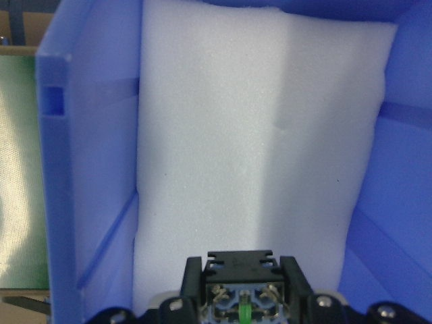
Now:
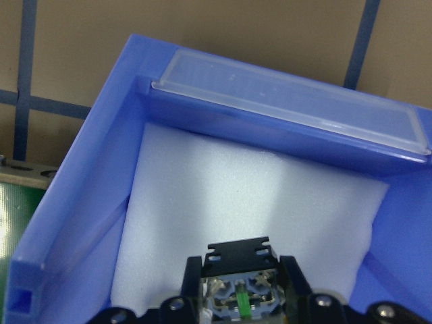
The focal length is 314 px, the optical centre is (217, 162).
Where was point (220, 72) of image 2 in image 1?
out of view
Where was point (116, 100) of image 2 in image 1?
out of view
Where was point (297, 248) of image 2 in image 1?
[313, 107]
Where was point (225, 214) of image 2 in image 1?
[238, 81]
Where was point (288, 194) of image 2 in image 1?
[298, 51]
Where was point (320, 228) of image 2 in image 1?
[333, 83]
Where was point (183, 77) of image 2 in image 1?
out of view
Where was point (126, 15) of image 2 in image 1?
out of view
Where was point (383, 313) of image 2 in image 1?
on the gripper
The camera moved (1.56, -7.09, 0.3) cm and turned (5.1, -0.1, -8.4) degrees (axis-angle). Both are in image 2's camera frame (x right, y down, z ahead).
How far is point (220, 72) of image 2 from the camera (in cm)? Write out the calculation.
Match in image 1: out of view, so can't triangulate
Depth by eye: about 17.7 cm
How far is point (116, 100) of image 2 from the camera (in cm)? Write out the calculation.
Match in image 1: out of view, so can't triangulate
Depth by eye: about 15.4 cm
